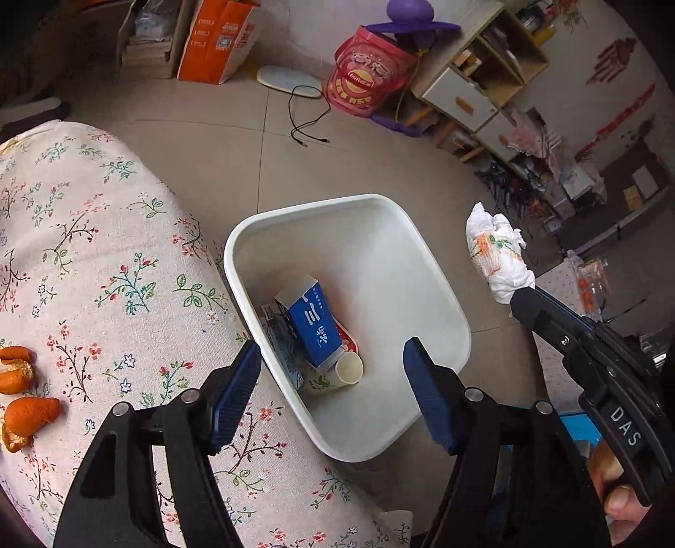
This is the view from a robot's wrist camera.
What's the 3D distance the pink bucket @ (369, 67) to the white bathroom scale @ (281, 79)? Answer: 340 millimetres
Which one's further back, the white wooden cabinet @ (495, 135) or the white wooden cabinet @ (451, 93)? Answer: The white wooden cabinet @ (495, 135)
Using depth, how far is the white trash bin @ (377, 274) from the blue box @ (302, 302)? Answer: 115 millimetres
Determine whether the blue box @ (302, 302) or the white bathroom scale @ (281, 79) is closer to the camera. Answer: The blue box
